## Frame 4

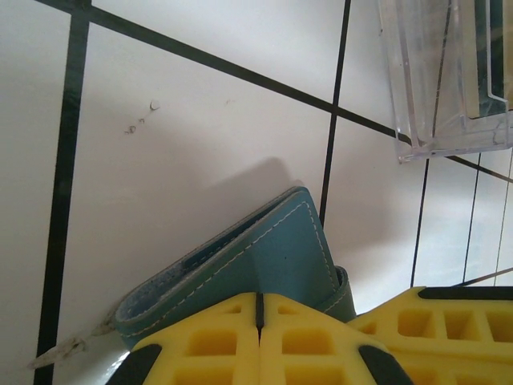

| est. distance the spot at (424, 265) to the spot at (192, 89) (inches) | 8 |
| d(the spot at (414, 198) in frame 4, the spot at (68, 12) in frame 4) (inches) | 8 |
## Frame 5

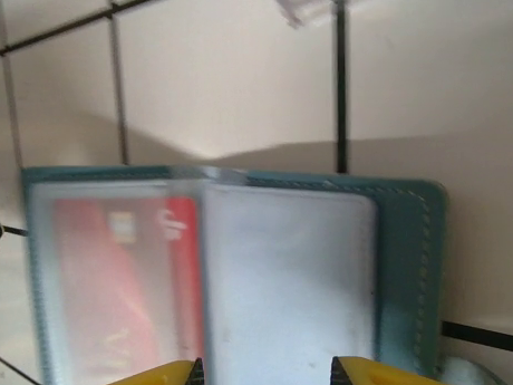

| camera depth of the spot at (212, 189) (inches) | 5 |
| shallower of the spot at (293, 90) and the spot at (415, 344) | spot at (415, 344) |
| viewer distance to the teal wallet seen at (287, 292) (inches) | 5 |
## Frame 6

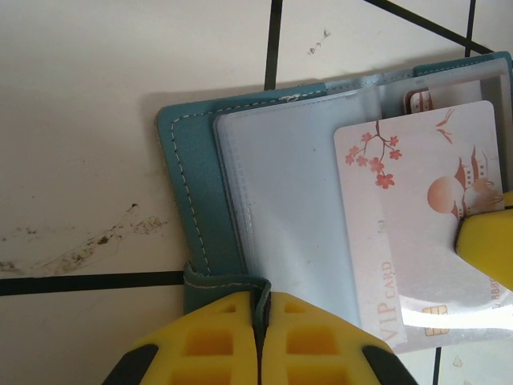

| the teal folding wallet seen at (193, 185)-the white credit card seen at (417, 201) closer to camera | teal folding wallet |
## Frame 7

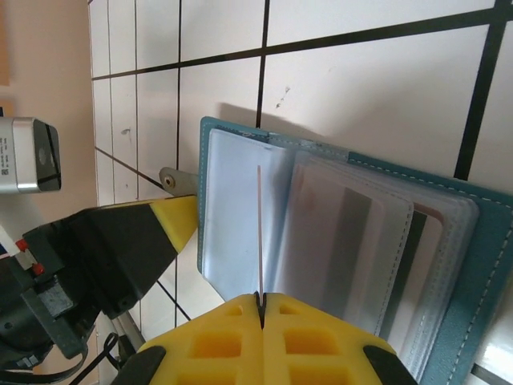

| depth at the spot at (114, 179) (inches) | 16 |
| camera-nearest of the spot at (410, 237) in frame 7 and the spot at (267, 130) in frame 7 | spot at (410, 237) in frame 7 |
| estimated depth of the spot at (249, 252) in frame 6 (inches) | 4 |
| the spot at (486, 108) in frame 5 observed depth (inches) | 4 |
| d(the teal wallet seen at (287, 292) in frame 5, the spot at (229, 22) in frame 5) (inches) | 3 |
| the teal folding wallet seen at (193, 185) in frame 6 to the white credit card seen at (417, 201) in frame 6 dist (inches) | 3 |
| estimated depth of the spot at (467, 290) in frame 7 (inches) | 4 |
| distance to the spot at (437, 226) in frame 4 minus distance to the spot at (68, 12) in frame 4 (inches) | 6 |
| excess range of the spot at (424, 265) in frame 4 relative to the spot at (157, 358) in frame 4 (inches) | 6 |
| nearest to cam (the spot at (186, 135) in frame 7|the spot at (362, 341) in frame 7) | spot at (362, 341) in frame 7 |
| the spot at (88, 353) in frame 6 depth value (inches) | 3 |
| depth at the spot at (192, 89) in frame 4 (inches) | 4 |
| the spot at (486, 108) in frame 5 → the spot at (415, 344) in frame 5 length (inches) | 2 |
